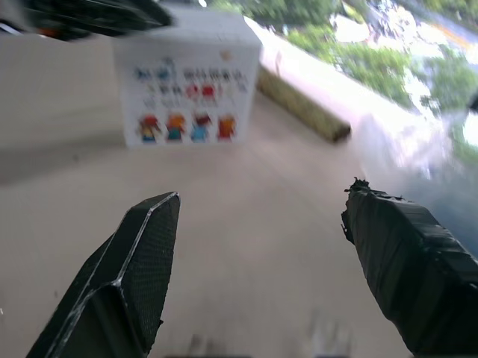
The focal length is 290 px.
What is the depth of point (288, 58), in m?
0.667
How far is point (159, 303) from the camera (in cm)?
8.0
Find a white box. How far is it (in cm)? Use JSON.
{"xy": [187, 74], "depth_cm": 35.6}
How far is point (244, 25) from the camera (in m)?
0.401
